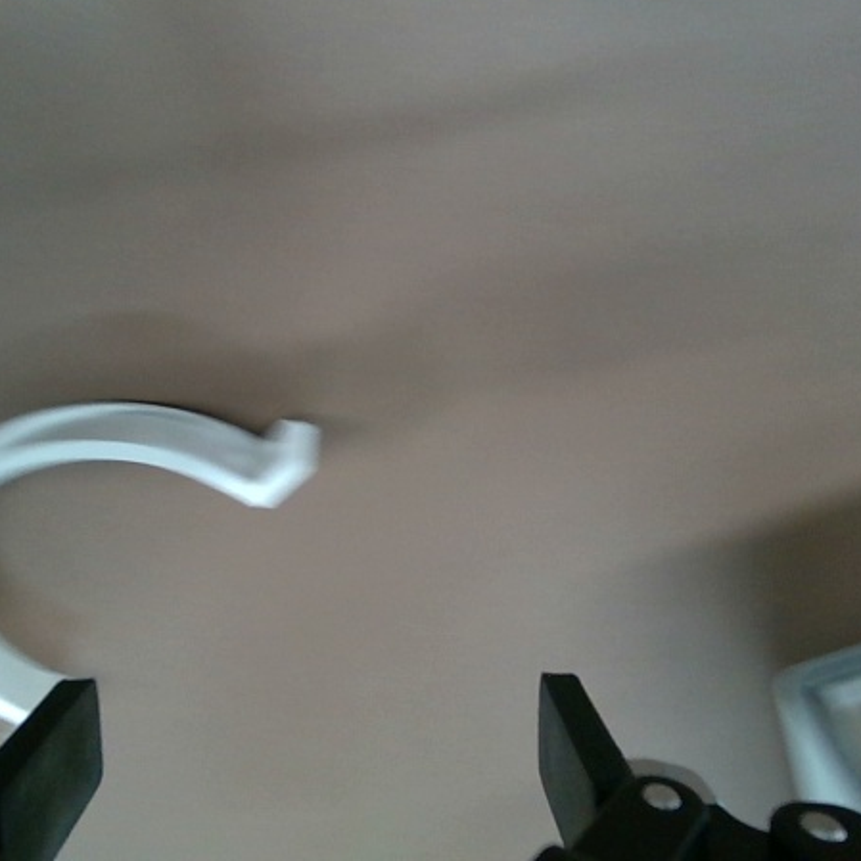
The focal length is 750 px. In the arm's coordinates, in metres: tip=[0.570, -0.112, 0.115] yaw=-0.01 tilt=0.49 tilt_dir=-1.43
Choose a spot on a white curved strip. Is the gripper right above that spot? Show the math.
White curved strip: pixel (255, 468)
Going straight down, the gripper lands at: (312, 400)
Gap right in the image ≈ -0.022 m
Gap up in the image ≈ -0.017 m
Image right, in the arm's axes = (cos(yaw), sin(yaw)) = (cos(-0.01), sin(-0.01)) = (1.000, -0.010)
Image up, in the arm's axes = (-sin(yaw), cos(yaw)) = (0.010, 1.000)
Move = gap right × image right + gap up × image up = -0.022 × (1.000, -0.010) + (-0.017) × (0.010, 1.000) = (-0.022, -0.017) m
Target = tip + move = (0.570, -0.112) + (-0.022, -0.017) = (0.548, -0.129) m
Length of the move = √((-0.022)² + (-0.017)²) = 0.028 m
Lined up (within 0.02 m)? 0.028 ≥ 0.02, so no
